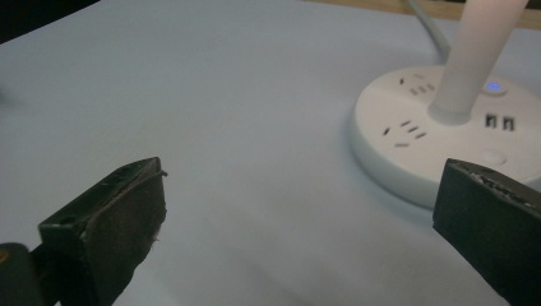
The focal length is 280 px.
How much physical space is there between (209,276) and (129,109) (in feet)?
0.650

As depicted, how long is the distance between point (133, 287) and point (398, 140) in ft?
0.590

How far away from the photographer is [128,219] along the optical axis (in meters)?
0.069

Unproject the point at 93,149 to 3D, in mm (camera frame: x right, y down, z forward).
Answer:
(-156, -3, 245)

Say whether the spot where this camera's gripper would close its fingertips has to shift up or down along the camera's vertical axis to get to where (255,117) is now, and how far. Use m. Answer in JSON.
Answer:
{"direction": "up", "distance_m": 0.037}

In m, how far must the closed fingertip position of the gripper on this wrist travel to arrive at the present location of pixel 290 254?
0.072

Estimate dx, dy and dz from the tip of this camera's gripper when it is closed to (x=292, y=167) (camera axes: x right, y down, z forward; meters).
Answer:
(0.008, 0.004, 0.090)

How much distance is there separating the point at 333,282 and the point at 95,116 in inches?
10.61

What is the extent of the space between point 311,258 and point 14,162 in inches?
10.75

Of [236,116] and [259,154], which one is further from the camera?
[236,116]

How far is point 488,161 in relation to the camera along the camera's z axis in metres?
0.150

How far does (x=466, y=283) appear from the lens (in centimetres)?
13.9

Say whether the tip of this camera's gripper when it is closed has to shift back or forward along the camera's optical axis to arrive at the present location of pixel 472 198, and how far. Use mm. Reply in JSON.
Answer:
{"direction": "back", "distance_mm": 39}

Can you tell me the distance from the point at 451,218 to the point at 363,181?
107mm

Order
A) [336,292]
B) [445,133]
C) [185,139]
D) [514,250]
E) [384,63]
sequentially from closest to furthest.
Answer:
1. [514,250]
2. [336,292]
3. [445,133]
4. [185,139]
5. [384,63]

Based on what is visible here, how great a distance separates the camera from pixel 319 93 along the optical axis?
25.5 cm

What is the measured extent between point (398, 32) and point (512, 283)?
0.307 m

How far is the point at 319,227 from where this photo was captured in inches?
6.66

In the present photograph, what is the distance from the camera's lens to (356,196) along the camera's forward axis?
180 millimetres

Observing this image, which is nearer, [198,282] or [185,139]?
[198,282]

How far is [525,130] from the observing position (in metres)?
0.160

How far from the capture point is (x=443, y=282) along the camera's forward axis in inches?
5.54

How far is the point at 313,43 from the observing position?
0.315m

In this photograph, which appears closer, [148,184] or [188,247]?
[148,184]

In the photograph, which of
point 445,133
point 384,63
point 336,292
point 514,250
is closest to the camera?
point 514,250

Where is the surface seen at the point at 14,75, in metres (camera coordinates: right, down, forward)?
(-0.334, -0.101, 0.361)

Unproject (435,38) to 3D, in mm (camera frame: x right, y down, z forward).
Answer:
(173, -119, 288)
